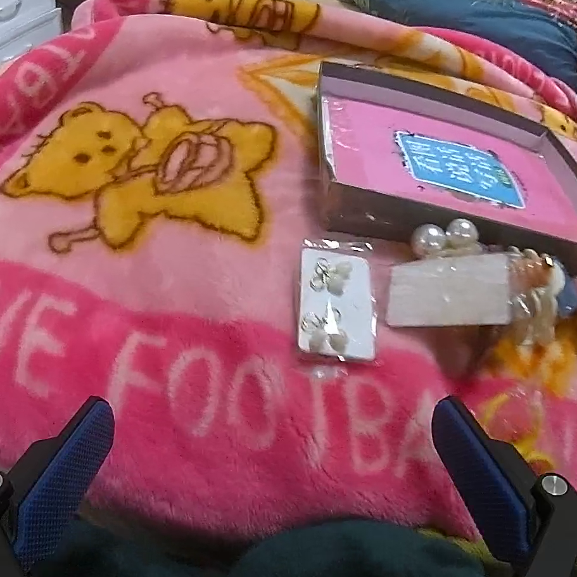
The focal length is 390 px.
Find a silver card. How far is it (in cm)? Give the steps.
Pixel: (338, 304)
Edges: (298, 300), (374, 304)
Size in pixels = sqrt((374 - 298)^2 + (304 - 300)^2) = 76 px
Real size: about 4.2 cm
Distance = focal length * real size / size in pixels = 390 * 4.2 / 76 = 21.6 cm
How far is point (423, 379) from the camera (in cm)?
19.0
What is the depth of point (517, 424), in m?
0.167
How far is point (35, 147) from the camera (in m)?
0.272
